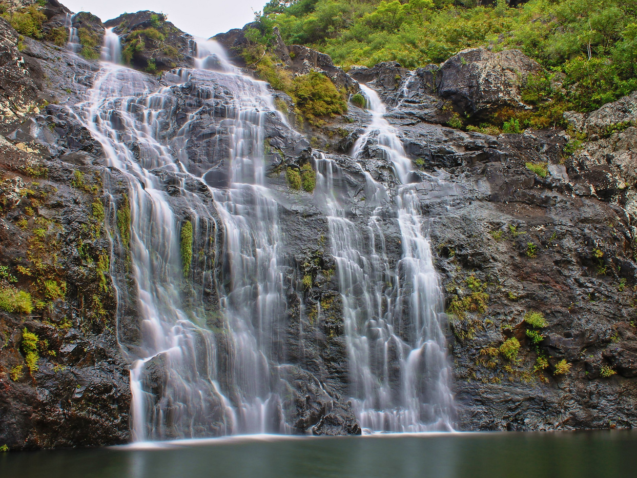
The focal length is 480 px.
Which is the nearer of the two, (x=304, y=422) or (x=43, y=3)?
(x=304, y=422)

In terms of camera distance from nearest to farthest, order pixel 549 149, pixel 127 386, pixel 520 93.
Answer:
1. pixel 127 386
2. pixel 549 149
3. pixel 520 93

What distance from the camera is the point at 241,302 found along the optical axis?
463 inches

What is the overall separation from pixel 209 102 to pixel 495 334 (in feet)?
40.7

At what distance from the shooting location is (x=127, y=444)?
28.6 ft

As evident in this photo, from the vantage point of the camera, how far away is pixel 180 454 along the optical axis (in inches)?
319

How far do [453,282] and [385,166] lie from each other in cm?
558

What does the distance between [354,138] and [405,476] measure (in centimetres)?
1368

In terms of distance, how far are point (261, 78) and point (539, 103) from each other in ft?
40.6

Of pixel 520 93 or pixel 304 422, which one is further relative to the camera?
pixel 520 93

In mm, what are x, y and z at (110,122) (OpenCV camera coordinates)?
(-6919, -3890, 16253)

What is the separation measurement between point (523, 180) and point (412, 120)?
7.08 metres

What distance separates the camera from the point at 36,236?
954cm

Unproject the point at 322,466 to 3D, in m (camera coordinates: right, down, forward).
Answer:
(0.07, 3.54, 7.58)

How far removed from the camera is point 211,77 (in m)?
21.7

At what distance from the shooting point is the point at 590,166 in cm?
1642

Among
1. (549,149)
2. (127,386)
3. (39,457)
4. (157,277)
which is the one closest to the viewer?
(39,457)

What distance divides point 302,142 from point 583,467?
12.3 m

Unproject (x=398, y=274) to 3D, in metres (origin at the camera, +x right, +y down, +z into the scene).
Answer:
(2.17, 0.94, 12.98)

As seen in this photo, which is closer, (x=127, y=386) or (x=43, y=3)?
(x=127, y=386)

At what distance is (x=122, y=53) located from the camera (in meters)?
22.8

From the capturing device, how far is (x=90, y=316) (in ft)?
31.2

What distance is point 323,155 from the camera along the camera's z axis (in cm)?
1648
